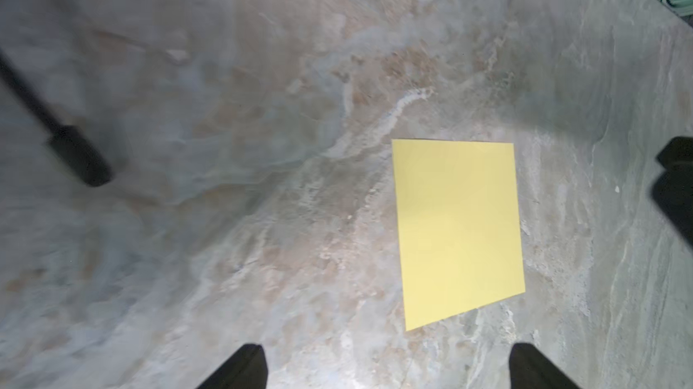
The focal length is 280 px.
Need to align with the paper seen at <454, 178>: what's my horizontal and vertical correction, in cm? Just the number. Positive means right and up. +5.1, +0.6
If the gripper moves 30 cm in the direction it points, is it still short of the paper seen at <454, 178>, or not? No.
